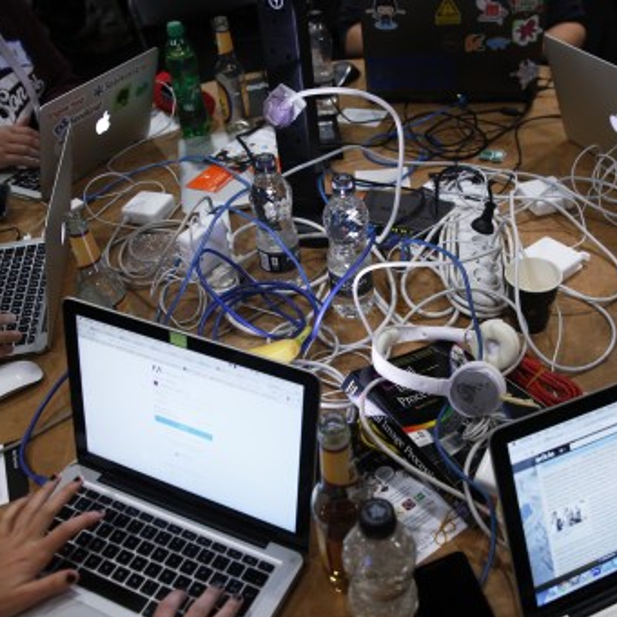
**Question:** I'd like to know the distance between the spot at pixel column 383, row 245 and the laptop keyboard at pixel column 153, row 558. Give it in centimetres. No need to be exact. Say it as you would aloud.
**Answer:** Fifty-eight centimetres.

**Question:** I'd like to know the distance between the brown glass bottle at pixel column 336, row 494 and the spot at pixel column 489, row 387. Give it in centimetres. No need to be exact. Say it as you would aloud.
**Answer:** Twenty-one centimetres.

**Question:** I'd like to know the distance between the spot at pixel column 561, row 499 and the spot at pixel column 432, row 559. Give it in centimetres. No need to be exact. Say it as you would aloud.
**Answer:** Seventeen centimetres.

